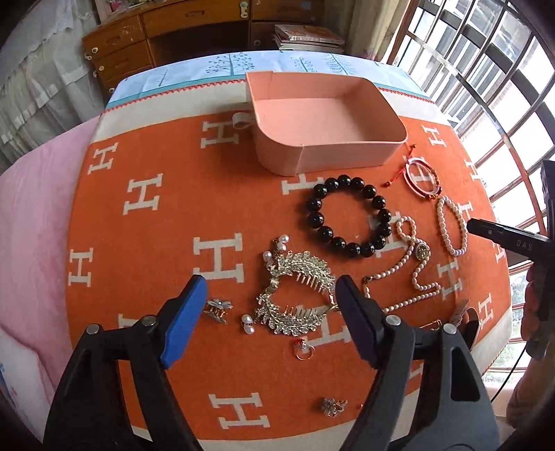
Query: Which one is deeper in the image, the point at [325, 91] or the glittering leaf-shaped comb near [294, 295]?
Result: the point at [325, 91]
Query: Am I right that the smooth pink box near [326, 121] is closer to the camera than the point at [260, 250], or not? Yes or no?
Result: no
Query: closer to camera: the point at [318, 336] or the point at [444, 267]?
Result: the point at [318, 336]
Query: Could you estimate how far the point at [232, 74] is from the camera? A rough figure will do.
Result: 291 mm
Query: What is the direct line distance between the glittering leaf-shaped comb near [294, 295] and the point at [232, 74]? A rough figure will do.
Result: 337 mm
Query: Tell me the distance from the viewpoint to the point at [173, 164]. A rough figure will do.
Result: 213 mm
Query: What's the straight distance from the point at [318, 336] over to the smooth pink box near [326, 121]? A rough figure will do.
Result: 245 mm
